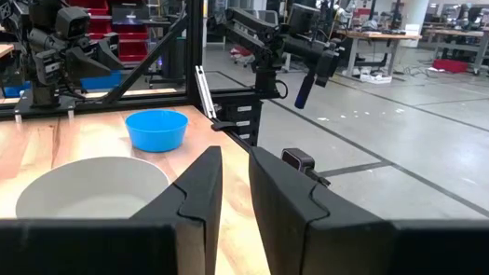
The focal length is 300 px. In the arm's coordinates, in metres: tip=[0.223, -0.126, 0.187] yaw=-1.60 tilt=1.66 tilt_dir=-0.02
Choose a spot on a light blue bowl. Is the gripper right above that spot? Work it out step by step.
Light blue bowl: pixel (149, 135)
Going straight down, the gripper lands: below the picture
Error right in the picture ≈ -0.110 m
Error up in the picture ≈ 0.409 m
Picture right, in the arm's axes = (cos(yaw), sin(yaw)) = (cos(-1.60), sin(-1.60)) = (-0.029, -1.000)
Picture up, in the arm's axes = (-sin(yaw), cos(yaw)) = (1.000, -0.029)
Move = error right * picture right + error up * picture up = -0.110 * (-0.029, -1.000) + 0.409 * (1.000, -0.029) = (0.412, 0.098) m
Goal = tip + move = (0.223, -0.126) + (0.412, 0.098) = (0.635, -0.028) m
Distance to move = sqrt(0.412^2 + 0.098^2) = 0.423 m
Lined up (within 0.02 m)? 0.423 >= 0.02, so no
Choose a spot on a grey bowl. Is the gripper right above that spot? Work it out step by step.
Grey bowl: pixel (100, 186)
Going straight down, the gripper lands: below the picture
Error right in the picture ≈ -0.146 m
Error up in the picture ≈ 0.258 m
Picture right, in the arm's axes = (cos(yaw), sin(yaw)) = (cos(-1.60), sin(-1.60)) = (-0.029, -1.000)
Picture up, in the arm's axes = (-sin(yaw), cos(yaw)) = (1.000, -0.029)
Move = error right * picture right + error up * picture up = -0.146 * (-0.029, -1.000) + 0.258 * (1.000, -0.029) = (0.262, 0.139) m
Goal = tip + move = (0.223, -0.126) + (0.262, 0.139) = (0.485, 0.013) m
Distance to move = sqrt(0.262^2 + 0.139^2) = 0.297 m
Lined up (within 0.02 m)? 0.297 >= 0.02, so no
